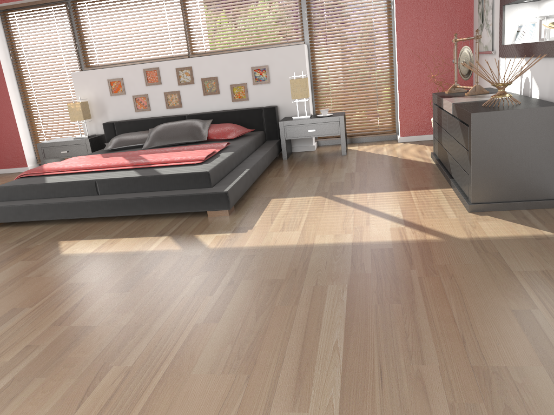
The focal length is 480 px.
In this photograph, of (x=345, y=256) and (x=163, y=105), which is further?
(x=163, y=105)

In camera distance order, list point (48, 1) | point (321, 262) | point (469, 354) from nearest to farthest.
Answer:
point (469, 354), point (321, 262), point (48, 1)

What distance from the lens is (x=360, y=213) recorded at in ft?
10.4

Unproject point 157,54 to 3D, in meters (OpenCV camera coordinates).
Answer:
(-1.47, -1.89, 5.93)

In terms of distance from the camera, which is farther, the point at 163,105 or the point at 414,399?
the point at 163,105

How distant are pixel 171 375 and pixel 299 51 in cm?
442

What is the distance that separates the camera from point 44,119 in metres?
6.43

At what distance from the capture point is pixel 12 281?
2.69m

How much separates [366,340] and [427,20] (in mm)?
4410

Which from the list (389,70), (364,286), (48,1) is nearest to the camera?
(364,286)

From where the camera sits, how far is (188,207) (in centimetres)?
347

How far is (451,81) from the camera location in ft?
17.4

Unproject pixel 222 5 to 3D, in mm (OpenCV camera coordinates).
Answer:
(-645, -2380, 5636)

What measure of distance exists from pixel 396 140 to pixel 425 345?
14.2 feet

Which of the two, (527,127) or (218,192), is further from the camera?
(218,192)

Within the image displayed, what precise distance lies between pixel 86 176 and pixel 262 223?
1623 mm

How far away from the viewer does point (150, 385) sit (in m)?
1.63

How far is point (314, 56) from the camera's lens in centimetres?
564

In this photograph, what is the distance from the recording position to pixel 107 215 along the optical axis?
3610 millimetres

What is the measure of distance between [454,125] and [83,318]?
269 cm

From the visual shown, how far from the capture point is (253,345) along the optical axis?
180 cm

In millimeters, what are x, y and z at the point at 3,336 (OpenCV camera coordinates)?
(-1185, 561, 2078)

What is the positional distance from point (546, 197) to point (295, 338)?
196cm
